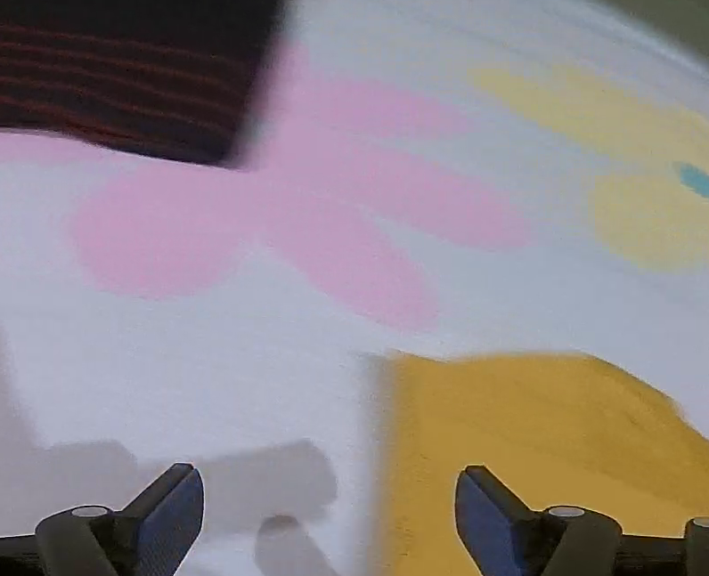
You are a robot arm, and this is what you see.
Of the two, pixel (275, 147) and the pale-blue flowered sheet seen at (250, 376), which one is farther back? Pixel (275, 147)
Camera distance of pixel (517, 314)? ~27.9 centimeters
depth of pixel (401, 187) ~31.8 centimeters
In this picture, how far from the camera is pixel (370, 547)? ~18.8 centimeters
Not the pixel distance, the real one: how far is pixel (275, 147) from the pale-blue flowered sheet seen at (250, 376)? ~13.5 centimeters
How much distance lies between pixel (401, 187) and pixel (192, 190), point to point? ~10.0 centimeters
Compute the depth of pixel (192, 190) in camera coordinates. ~28.0 centimeters
